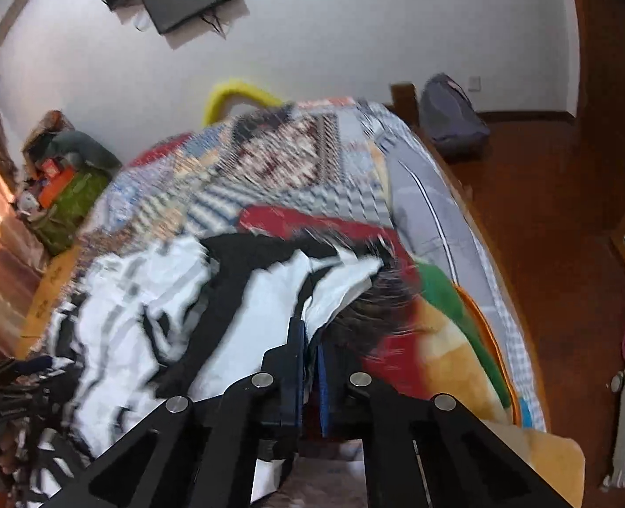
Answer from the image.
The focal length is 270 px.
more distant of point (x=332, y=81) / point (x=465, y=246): point (x=332, y=81)
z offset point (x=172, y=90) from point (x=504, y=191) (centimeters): 16.0
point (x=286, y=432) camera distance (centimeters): 6.3
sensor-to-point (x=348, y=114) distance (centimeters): 49.5
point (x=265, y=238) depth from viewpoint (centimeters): 22.7
